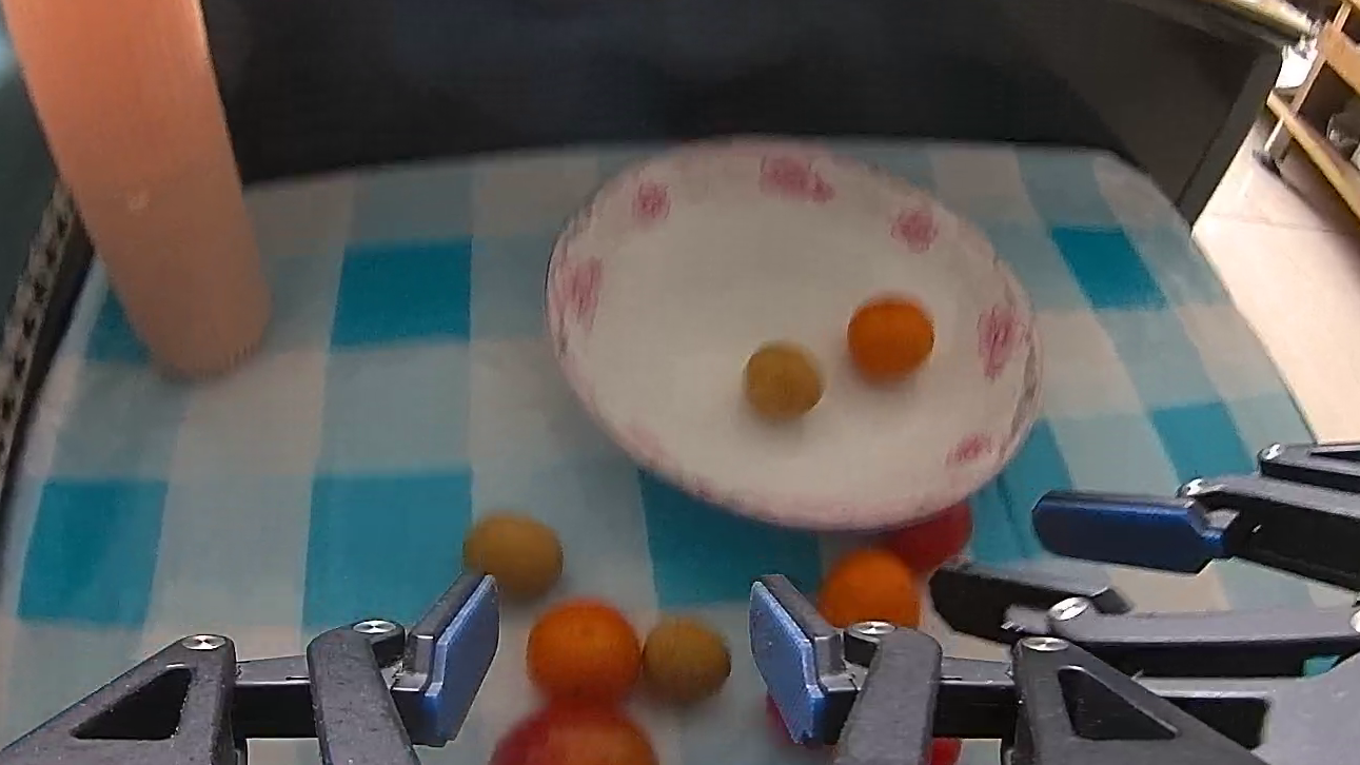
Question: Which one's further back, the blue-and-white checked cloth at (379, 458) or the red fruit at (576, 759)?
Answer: blue-and-white checked cloth

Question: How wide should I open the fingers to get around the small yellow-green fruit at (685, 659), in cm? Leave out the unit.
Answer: 2.5

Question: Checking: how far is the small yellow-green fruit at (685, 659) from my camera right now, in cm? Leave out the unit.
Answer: 21.1

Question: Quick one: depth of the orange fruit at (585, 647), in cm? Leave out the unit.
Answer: 20.7

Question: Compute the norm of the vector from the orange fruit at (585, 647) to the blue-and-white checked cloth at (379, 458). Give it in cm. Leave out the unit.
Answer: 10.6

